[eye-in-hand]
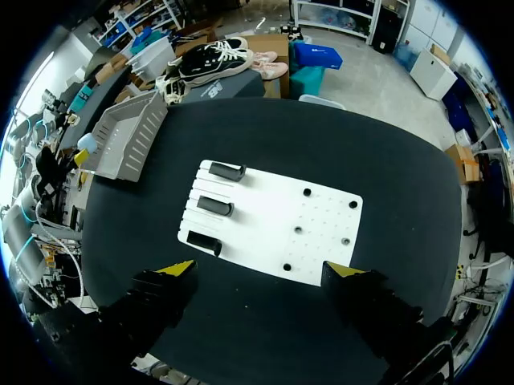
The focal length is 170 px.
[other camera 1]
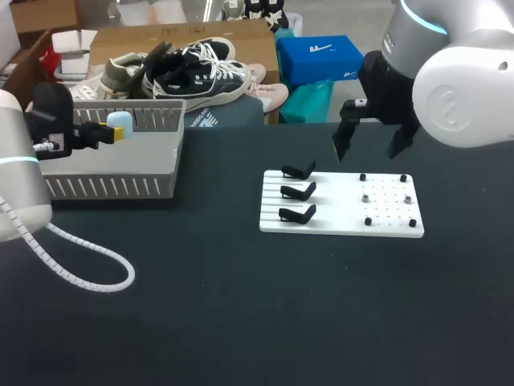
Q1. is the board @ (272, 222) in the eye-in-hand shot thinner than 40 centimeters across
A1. Yep

